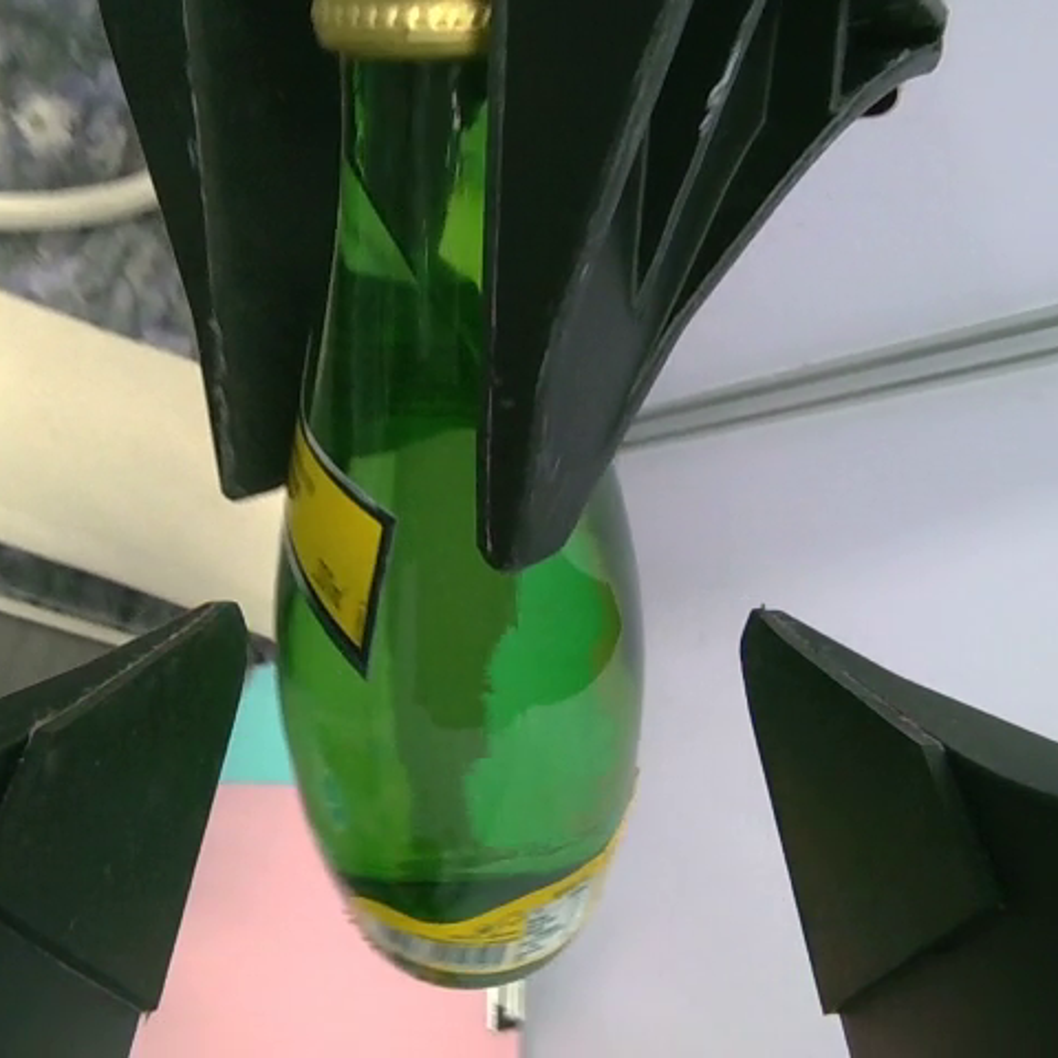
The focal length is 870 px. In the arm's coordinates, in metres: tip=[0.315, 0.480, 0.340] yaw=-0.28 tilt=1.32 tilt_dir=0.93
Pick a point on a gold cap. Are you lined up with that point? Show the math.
Gold cap: pixel (424, 34)
Spot straight below the gripper: (487, 631)
Offset right in the picture ≈ -0.063 m
Offset up in the picture ≈ 0.053 m
Picture right, in the arm's axes = (cos(yaw), sin(yaw)) = (cos(-0.28), sin(-0.28)) = (0.961, -0.276)
Picture up, in the arm's axes = (-sin(yaw), cos(yaw)) = (0.276, 0.961)
Move = offset right * picture right + offset up * picture up = -0.063 * (0.961, -0.276) + 0.053 * (0.276, 0.961) = (-0.046, 0.068) m
Target = tip + move = (0.315, 0.480) + (-0.046, 0.068) = (0.269, 0.548) m
Distance to move = sqrt((-0.046)^2 + 0.068^2) = 0.082 m
Lined up (within 0.02 m)? 0.082 >= 0.02, so no
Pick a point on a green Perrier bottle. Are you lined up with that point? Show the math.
Green Perrier bottle: pixel (463, 695)
Spot straight below the gripper: (487, 631)
Offset right in the picture ≈ -0.015 m
Offset up in the picture ≈ -0.012 m
Picture right, in the arm's axes = (cos(yaw), sin(yaw)) = (cos(-0.28), sin(-0.28)) = (0.961, -0.276)
Picture up, in the arm's axes = (-sin(yaw), cos(yaw)) = (0.276, 0.961)
Move = offset right * picture right + offset up * picture up = -0.015 * (0.961, -0.276) + (-0.012) * (0.276, 0.961) = (-0.018, -0.007) m
Target = tip + move = (0.315, 0.480) + (-0.018, -0.007) = (0.297, 0.473) m
Distance to move = sqrt((-0.018)^2 + (-0.007)^2) = 0.019 m
Lined up (within 0.02 m)? 0.019 < 0.02, so yes
